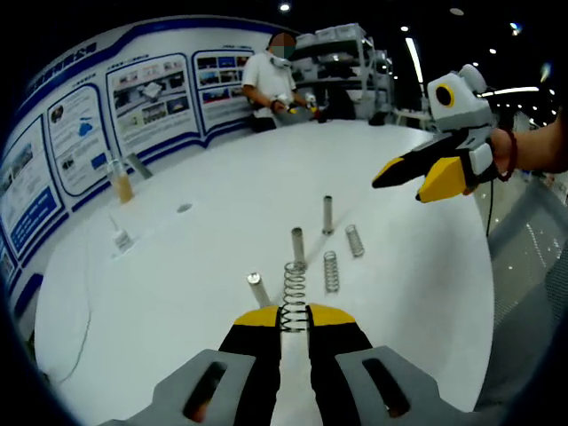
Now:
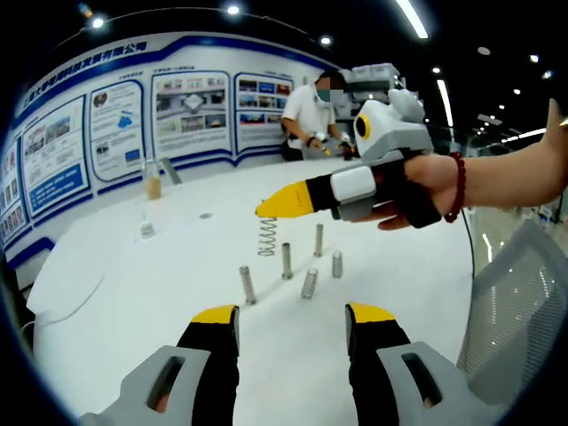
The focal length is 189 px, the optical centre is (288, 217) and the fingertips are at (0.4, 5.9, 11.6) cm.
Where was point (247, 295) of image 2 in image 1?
[261, 304]
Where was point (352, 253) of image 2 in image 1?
[367, 223]
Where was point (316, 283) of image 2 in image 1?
[338, 270]
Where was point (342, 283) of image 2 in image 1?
[366, 263]
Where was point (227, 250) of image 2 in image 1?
[220, 243]
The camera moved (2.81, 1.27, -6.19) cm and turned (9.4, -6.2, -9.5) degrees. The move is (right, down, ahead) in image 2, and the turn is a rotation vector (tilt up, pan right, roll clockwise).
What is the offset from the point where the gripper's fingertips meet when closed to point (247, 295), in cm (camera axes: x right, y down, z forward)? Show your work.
Match in image 1: (261, 304)
Lens distortion: small
With the camera's turn undone = (261, 304) rotated by (-9.4, 6.2, 9.5) degrees = (262, 339)
Shift in y = 339 - 295 = 44 px
Pixels from centre = 339 - 217 = 122 px
Depth = (focal length * move down - pixels from centre * move ahead) / shift = (189 * 1.27 - 122 * (-6.19)) / 44 = (240.03 - (-755.18)) / 44 = 995.21 / 44 = 22.6 cm
Right of the camera: about -5.4 cm
Down from the camera: about 10.2 cm
Offset = (right, down, depth) - fingertips = (-5.4, 10.2, 22.6) - (0.4, 5.9, 11.6) = (-5.8, 4.3, 11.0) cm
Would the fingertips close on that exact spot? no
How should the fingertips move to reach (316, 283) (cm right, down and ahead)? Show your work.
Match in image 1: (338, 270)
Lens distortion: small
With the camera's turn undone = (338, 270) rotated by (-9.4, 6.2, 9.5) degrees = (352, 318)
Shift in x = 352 - 316 = 36 px
Pixels from centre = 352 - 288 = 64 px
Depth = (focal length * move right - pixels from centre * move ahead) / shift = (189 * 2.81 - 64 * (-6.19)) / 36 = (531.09 - (-396.16)) / 36 = 927.25 / 36 = 25.8 cm
Right of the camera: about 4.0 cm
Down from the camera: about 9.5 cm
Offset = (right, down, depth) - fingertips = (4.0, 9.5, 25.8) - (0.4, 5.9, 11.6) = (3.6, 3.6, 14.2) cm
Would the fingertips close on that exact spot? no
